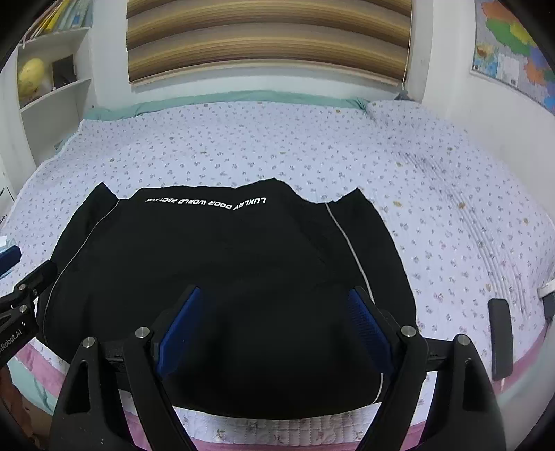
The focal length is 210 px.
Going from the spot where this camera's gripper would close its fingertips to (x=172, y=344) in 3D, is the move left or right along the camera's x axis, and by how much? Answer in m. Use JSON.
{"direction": "left", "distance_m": 0.041}

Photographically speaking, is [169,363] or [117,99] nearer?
[169,363]

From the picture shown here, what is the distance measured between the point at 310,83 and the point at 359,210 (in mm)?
828

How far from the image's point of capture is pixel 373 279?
218 millimetres

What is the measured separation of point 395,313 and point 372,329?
143mm

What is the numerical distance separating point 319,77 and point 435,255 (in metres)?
0.893

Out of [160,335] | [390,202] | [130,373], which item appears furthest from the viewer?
[390,202]

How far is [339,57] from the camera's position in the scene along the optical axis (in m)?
0.681

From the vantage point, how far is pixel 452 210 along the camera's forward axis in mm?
412

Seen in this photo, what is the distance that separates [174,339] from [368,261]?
0.741 feet

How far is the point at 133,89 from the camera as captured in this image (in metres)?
0.708

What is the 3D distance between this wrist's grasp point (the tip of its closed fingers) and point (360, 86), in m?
1.089

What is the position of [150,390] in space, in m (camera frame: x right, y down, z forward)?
(-0.034, 0.044, 0.040)

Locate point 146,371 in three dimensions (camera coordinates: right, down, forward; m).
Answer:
(-0.039, 0.043, 0.047)

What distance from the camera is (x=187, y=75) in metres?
0.721

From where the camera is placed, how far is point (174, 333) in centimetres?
7.2

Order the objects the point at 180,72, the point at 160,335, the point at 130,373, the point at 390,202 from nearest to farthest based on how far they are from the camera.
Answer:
the point at 130,373 < the point at 160,335 < the point at 390,202 < the point at 180,72

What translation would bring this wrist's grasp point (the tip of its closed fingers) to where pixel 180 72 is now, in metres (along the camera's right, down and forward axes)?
(-0.430, -0.777, 0.572)

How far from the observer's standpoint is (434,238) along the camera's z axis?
0.351 metres

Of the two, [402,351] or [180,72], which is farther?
[180,72]

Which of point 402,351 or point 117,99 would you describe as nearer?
point 402,351

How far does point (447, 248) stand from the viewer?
0.334 metres

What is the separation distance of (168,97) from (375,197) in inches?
39.50

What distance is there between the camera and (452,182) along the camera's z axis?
17.15 inches

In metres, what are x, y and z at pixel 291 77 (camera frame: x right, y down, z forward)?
(0.083, -0.711, 0.776)

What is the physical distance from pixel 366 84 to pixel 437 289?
984mm

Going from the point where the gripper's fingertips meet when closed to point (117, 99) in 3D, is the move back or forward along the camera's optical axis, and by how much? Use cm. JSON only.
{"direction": "forward", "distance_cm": 59.1}
